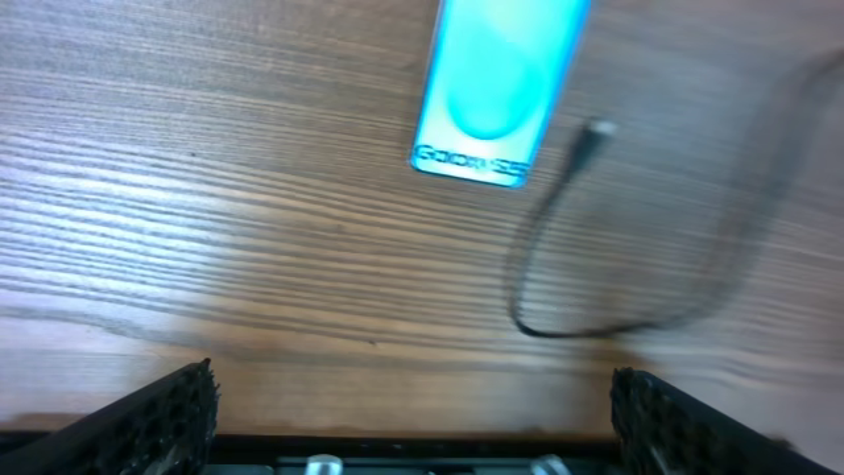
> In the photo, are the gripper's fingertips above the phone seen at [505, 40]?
No
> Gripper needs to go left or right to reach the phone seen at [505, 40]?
Right
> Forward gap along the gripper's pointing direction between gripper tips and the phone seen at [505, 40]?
Around 16 cm
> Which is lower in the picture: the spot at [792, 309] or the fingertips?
The fingertips
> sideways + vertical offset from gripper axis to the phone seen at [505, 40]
Right: 4 cm / up: 7 cm
